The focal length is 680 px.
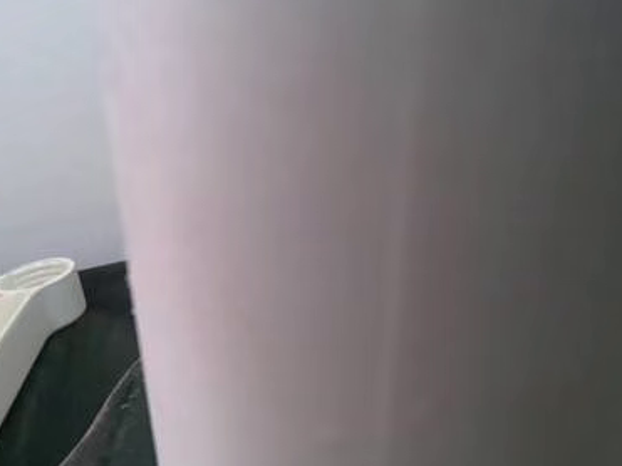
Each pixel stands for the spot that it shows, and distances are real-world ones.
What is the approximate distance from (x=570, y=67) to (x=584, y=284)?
14 millimetres

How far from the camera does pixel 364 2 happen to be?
0.040 m

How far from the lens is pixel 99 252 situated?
1.714 feet

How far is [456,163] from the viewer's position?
0.042 meters

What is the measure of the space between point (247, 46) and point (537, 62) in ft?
0.057

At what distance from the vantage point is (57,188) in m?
0.510

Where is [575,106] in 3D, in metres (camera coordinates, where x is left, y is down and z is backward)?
(-0.016, -0.007, -0.041)

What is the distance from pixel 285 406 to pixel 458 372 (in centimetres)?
1.3

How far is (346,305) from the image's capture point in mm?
47

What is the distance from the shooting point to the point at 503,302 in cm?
4.5

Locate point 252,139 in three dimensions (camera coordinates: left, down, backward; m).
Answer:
(0.004, -0.006, -0.045)

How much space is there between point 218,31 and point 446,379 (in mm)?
28

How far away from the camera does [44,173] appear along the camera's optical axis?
507 mm

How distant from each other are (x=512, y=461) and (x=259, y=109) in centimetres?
3.2

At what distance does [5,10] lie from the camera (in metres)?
0.476

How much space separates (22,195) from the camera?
511 millimetres

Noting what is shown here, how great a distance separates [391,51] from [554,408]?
2.8cm

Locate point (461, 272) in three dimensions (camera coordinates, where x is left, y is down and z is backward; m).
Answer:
(-0.010, 0.003, -0.044)
